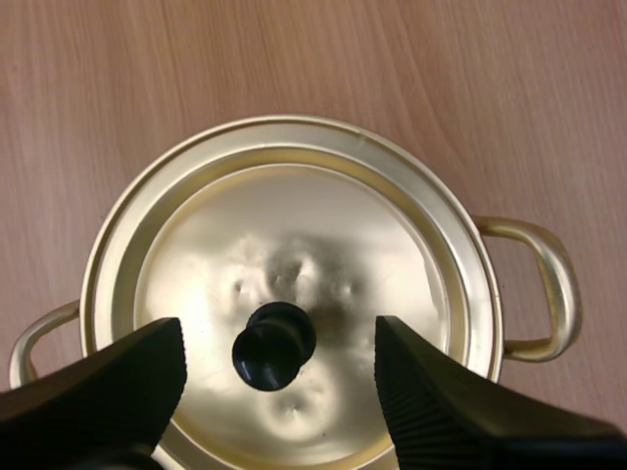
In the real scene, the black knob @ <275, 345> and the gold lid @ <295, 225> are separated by 5 cm, point to point.
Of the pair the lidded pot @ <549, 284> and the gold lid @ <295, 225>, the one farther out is the gold lid.
